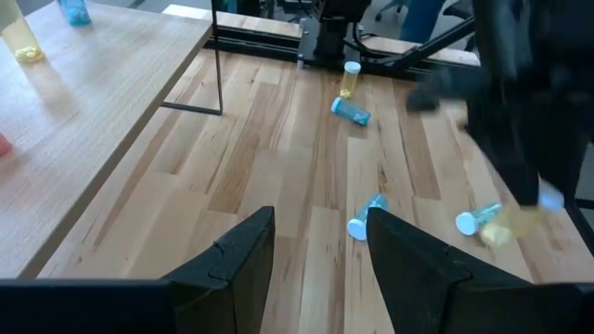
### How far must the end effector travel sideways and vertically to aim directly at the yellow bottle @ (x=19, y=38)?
26.3cm to the left and 7.5cm up to line up with the yellow bottle @ (x=19, y=38).

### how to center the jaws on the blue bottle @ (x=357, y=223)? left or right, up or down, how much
Jog 5.7cm to the right and 12.2cm down.

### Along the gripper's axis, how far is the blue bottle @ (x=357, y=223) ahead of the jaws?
Approx. 21.0cm.

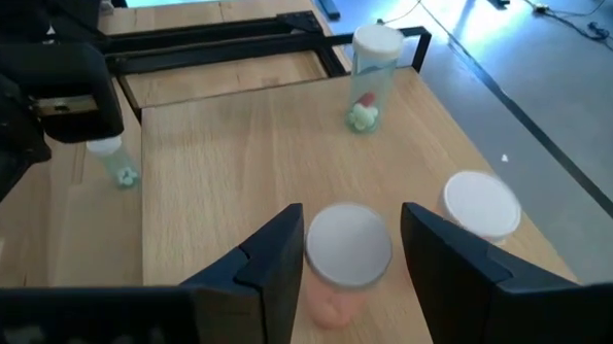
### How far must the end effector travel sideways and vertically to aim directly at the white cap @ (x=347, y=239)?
0.4cm to the left and 0.2cm down to line up with the white cap @ (x=347, y=239).

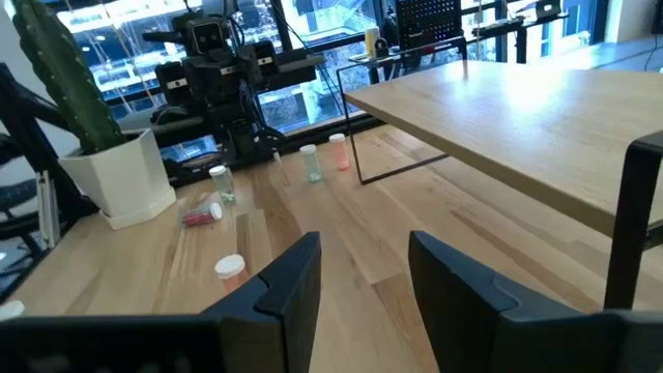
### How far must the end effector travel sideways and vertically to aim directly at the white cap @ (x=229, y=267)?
11.0cm to the left and 12.0cm down to line up with the white cap @ (x=229, y=267).

